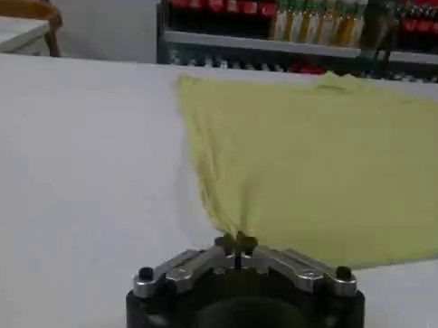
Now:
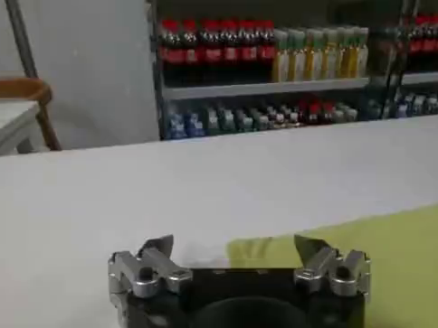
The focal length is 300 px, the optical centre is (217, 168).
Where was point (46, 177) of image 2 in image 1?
[52, 72]
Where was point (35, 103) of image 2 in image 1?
[46, 22]
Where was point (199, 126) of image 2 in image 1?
hidden
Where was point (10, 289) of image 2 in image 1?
[25, 121]
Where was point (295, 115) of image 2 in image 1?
hidden
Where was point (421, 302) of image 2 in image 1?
[264, 158]
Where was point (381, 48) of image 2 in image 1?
[377, 22]
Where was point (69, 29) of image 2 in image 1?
out of view
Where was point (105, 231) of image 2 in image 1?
[88, 105]
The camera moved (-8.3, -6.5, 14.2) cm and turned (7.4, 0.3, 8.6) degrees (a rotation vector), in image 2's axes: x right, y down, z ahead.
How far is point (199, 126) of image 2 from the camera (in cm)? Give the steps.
Same point in image 1: hidden, so can't triangulate
Estimated depth ≈ 123.9 cm
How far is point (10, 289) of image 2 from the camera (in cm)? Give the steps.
Same point in image 1: (25, 121)
Lens distortion: small
Corrected for the turn = (25, 121) rotated by (-7.4, -0.3, -8.6) degrees = (22, 189)
Shift in y = 189 − 289 = -100 px
Pixels from centre = 189 − 168 = 21 px
Depth = (focal length × move down − pixels from centre × move ahead) / shift = (300 × (-6.5) − 21 × 14.2) / (-100) = (-1950 − 298.2) / (-100) = -2248.2 / (-100) = 22.5 cm
